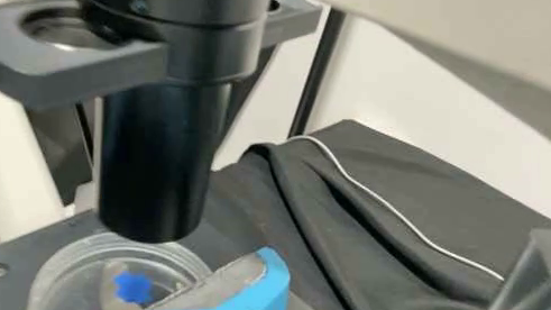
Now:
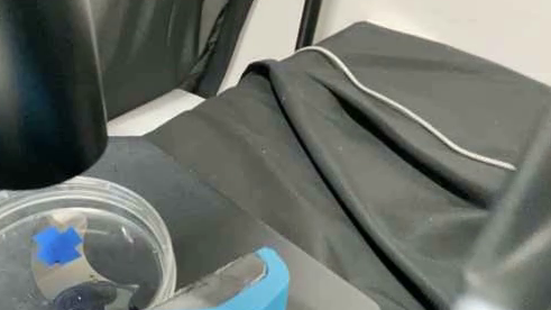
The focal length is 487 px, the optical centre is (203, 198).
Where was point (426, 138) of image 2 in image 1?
[404, 230]
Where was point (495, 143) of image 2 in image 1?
[462, 241]
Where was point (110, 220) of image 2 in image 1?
[170, 276]
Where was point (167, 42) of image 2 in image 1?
hidden
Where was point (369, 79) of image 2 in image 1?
[355, 171]
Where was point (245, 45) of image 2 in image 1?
[241, 126]
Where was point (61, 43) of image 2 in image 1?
[200, 149]
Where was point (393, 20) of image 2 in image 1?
[377, 122]
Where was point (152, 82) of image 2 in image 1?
hidden
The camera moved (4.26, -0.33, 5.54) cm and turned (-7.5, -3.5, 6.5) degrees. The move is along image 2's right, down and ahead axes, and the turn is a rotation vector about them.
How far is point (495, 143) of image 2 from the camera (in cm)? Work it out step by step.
In image 1: (462, 241)
Lens distortion: small
Without the rotation = (462, 241) rotated by (7.5, 3.5, -6.5) degrees = (501, 145)
Disparity in x = 501 - 495 = 6 px, too small to triangulate
Estimated depth ≈ 61.0 cm
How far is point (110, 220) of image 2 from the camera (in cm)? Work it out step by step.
In image 1: (170, 276)
Lens distortion: small
Without the rotation = (170, 276) rotated by (7.5, 3.5, -6.5) degrees = (205, 213)
Disparity in x = 205 - 110 = 95 px
Pixels from centre = 205 - 203 = 2 px
Depth = (focal length * move right - pixels from centre * move ahead) / disparity = (487 * 4.26 - 2 * 5.54) / 95 = (2074.62 - 11.08) / 95 = 2063.54 / 95 = 21.7 cm
